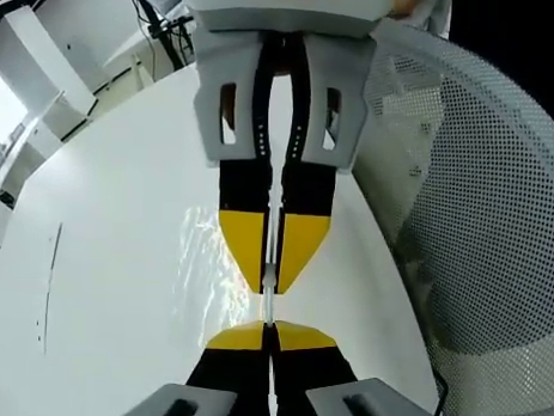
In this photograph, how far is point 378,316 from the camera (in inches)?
7.98

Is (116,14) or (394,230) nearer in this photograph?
(394,230)

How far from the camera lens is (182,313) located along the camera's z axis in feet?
0.826

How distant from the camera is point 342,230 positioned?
0.257m

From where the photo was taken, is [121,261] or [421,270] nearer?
[421,270]

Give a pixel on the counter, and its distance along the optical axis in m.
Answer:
(115,274), 0.304 m

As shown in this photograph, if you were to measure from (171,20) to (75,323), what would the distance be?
78.2 centimetres

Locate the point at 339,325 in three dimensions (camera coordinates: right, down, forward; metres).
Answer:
(0.057, 0.107, 0.208)

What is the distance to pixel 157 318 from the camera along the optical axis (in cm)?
25.4

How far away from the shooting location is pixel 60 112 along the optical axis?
95.17 inches

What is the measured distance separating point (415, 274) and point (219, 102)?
0.246m

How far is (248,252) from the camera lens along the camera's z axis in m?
0.120

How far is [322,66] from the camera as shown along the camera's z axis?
0.303 ft

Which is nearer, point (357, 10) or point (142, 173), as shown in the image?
point (357, 10)

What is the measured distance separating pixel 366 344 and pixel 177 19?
84.3cm

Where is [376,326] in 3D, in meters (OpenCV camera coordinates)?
(0.090, 0.107, 0.198)

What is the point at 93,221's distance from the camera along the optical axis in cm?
38.1

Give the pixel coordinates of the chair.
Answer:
[499,264]

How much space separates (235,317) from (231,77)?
0.719ft
